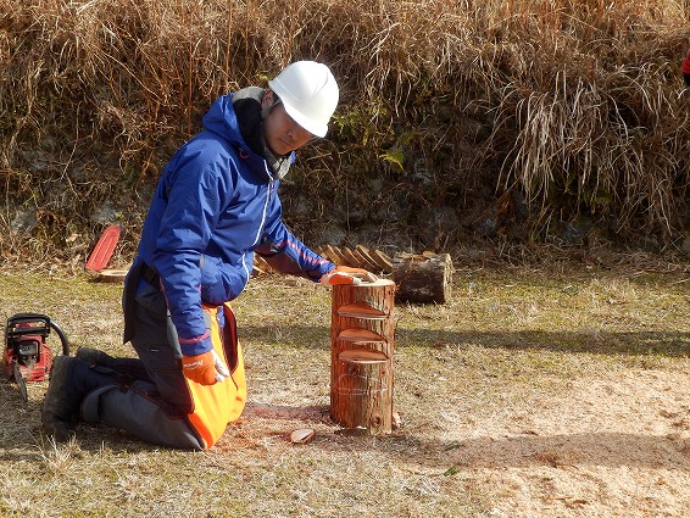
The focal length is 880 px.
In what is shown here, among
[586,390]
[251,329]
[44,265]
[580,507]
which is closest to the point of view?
[580,507]

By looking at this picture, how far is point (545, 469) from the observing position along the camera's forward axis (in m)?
3.83

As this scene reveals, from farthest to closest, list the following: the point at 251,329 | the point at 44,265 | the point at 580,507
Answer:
1. the point at 44,265
2. the point at 251,329
3. the point at 580,507

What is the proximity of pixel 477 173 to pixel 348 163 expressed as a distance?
3.90 ft

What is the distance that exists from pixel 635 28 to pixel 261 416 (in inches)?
230

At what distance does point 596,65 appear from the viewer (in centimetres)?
804

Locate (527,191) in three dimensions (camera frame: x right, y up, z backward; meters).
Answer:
(1.61, 0.59, -7.82)

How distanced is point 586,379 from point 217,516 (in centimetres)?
262

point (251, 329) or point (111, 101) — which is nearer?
point (251, 329)

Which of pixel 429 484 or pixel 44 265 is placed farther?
pixel 44 265

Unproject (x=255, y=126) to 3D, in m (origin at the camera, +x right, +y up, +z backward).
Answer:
(-0.38, 0.56, -3.74)

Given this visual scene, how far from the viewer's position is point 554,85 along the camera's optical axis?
795 centimetres

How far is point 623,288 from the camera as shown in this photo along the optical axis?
23.2 feet

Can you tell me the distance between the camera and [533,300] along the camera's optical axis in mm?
6872

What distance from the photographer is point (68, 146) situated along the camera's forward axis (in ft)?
25.8

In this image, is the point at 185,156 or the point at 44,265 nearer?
the point at 185,156

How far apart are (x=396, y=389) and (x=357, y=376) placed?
84 cm

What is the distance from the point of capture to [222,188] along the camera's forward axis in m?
3.63

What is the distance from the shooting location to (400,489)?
3.59 m

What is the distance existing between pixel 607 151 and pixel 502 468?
4806mm

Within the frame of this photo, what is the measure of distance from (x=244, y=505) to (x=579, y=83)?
18.8 feet

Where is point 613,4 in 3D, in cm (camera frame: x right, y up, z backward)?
(254, 241, -842)

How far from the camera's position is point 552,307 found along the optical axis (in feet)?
21.8
